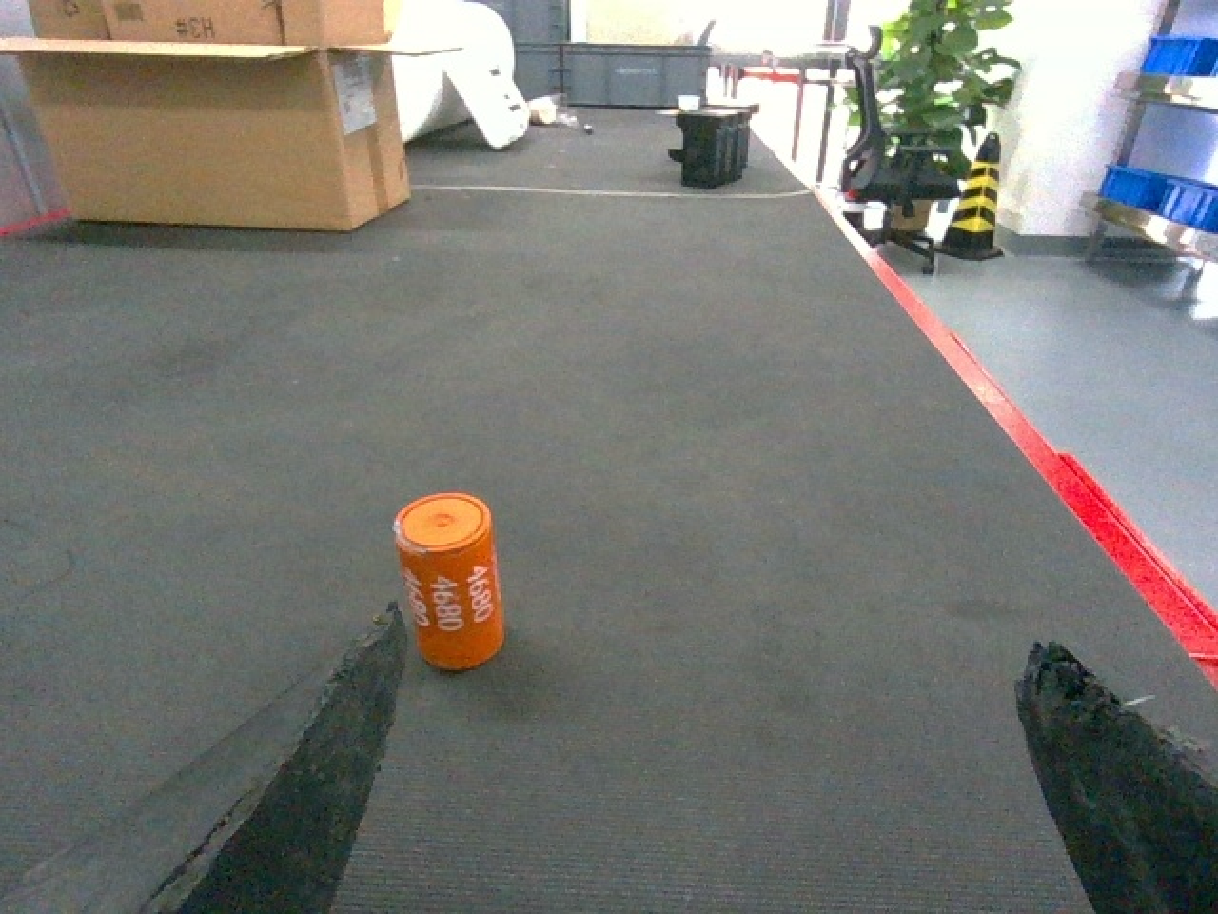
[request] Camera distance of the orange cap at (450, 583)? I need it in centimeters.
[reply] 35.7
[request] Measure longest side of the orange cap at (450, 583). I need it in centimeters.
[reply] 9.1
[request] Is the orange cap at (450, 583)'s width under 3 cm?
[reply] nope
